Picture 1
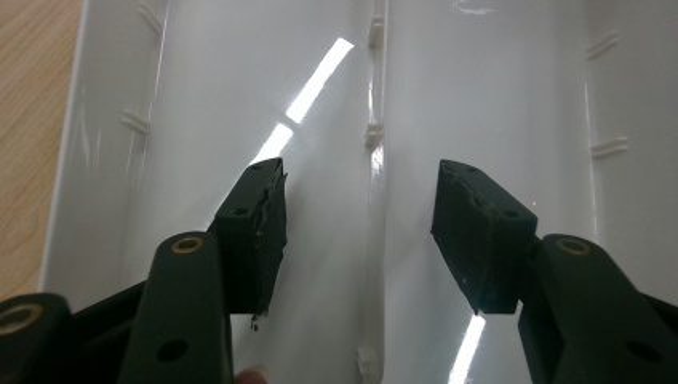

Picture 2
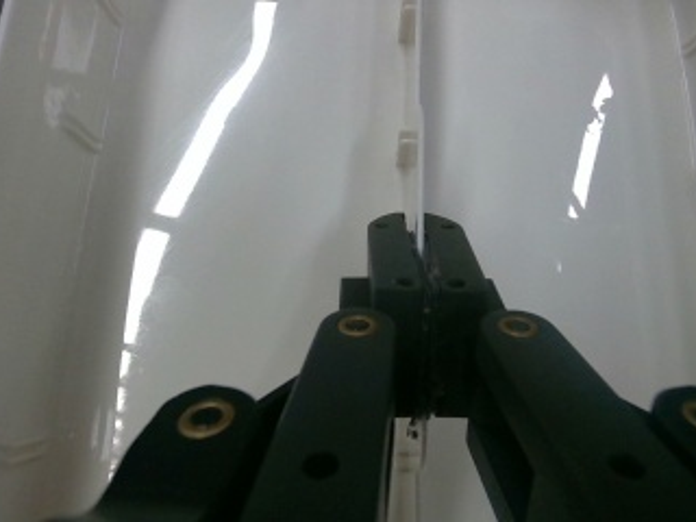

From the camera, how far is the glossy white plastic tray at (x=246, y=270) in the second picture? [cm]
About 17.4 cm
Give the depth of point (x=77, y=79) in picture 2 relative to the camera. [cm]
About 17.3 cm
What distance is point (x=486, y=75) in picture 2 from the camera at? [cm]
About 19.2 cm
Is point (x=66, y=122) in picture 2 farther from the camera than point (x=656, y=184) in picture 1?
Yes
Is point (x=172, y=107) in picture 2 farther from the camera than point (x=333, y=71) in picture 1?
Yes
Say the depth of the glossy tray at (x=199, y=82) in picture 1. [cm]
About 12.6 cm
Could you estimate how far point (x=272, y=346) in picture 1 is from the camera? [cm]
About 11.5 cm
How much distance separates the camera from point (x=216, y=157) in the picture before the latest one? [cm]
About 12.3 cm
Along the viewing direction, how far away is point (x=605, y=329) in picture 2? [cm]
About 16.7 cm
